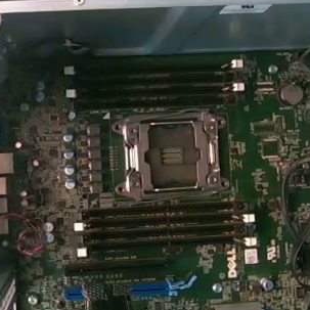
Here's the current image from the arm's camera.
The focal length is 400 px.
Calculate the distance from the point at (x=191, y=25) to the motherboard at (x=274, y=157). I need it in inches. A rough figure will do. roughly 6 inches
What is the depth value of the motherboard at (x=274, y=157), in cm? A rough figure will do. roughly 39 centimeters
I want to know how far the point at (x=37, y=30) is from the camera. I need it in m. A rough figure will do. roughly 0.26 meters
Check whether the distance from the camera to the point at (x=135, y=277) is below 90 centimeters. yes
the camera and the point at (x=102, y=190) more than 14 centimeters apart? yes
